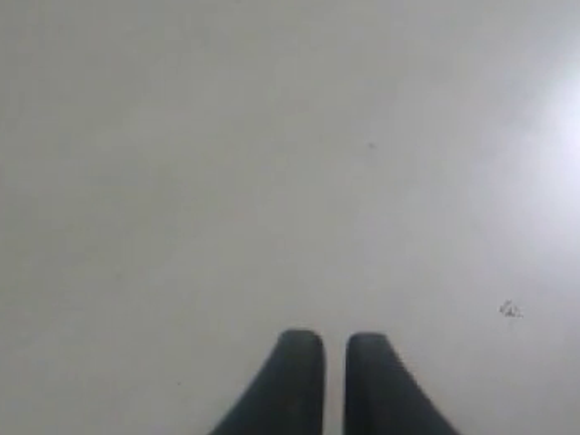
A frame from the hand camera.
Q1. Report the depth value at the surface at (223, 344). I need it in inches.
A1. 13.5in.

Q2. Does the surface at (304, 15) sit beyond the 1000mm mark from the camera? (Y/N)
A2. N.

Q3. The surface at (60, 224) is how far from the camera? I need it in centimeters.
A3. 35.9cm.

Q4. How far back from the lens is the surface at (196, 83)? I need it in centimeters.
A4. 45.8cm.

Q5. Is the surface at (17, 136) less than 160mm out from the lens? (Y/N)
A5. N.

